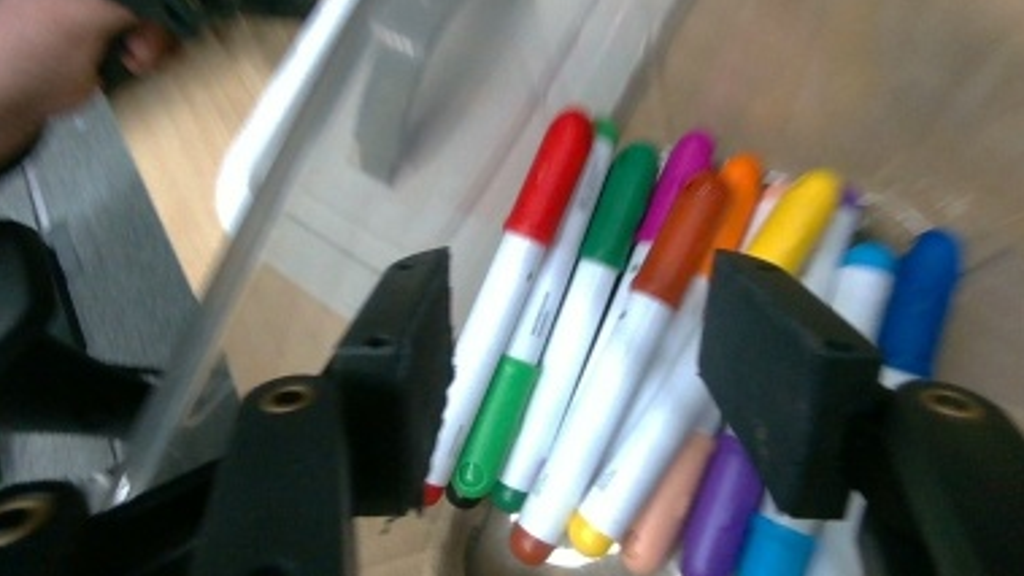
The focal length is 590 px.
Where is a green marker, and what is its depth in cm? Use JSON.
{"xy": [630, 179], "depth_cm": 20.5}
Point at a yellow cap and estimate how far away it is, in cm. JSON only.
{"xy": [790, 233], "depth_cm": 17.7}
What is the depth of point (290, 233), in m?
0.28
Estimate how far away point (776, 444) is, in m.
0.08
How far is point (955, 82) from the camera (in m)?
0.21
